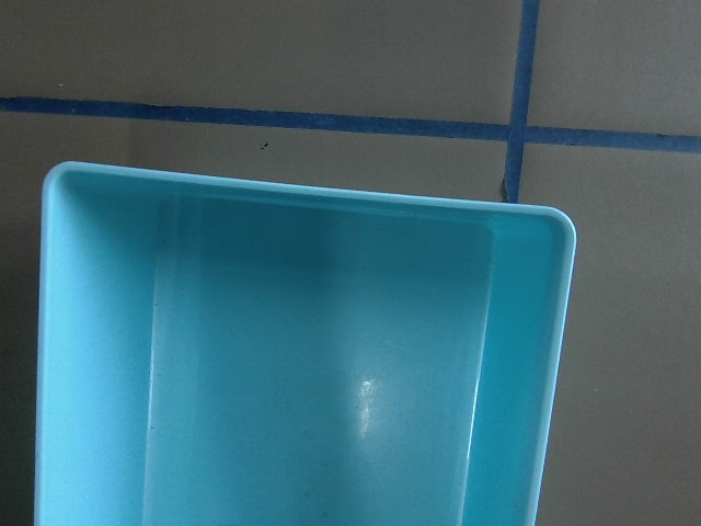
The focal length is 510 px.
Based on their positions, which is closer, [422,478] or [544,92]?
[544,92]

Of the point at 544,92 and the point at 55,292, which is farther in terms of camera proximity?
the point at 544,92

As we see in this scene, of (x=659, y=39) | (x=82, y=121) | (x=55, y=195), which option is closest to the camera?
(x=55, y=195)

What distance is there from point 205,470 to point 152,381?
72 mm

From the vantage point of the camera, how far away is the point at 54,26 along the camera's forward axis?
332mm

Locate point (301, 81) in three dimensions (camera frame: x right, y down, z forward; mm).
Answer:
(-32, -116, 328)

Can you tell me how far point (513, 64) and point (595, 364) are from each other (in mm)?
202

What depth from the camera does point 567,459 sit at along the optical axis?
0.342 metres

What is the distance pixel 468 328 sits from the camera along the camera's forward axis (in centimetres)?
33.4

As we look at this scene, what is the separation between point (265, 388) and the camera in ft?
1.131

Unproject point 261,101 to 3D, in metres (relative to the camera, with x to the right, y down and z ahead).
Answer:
(-0.059, -0.104, 0.330)

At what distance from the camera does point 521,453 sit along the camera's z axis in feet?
0.838

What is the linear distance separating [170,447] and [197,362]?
0.213 ft

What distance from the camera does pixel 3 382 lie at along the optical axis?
1.170 feet

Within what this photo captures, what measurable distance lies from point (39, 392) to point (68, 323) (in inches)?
1.36

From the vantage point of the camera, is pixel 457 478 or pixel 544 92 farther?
pixel 457 478

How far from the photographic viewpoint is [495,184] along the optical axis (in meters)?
0.327

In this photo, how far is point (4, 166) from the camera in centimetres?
34.2

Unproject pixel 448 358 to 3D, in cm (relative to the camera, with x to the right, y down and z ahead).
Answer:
(6.4, 6.5, 33.7)

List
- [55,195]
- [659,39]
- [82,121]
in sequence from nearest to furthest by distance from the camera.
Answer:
[55,195] → [659,39] → [82,121]

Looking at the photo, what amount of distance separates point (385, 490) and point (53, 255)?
254 mm

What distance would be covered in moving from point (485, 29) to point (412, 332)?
19.9cm

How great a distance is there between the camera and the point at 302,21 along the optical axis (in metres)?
0.324
